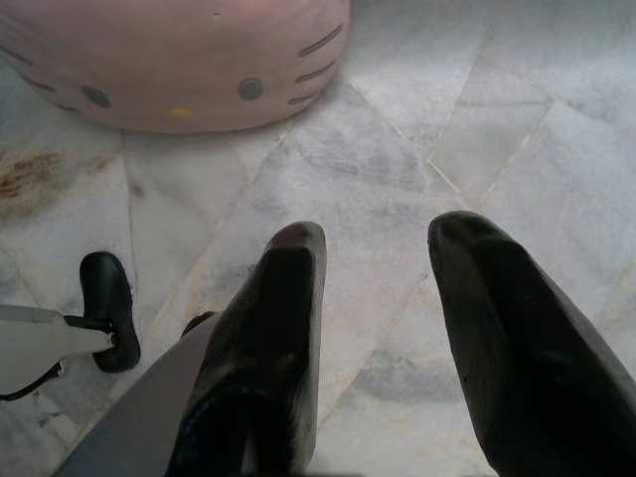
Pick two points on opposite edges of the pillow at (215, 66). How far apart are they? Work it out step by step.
True span ≈ 40.3 cm
Opposite edges: (12, 66), (338, 66)
Apparent span = 338 - 12 = 326 px
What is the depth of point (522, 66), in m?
0.630
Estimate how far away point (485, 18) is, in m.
0.630
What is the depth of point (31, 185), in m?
0.646
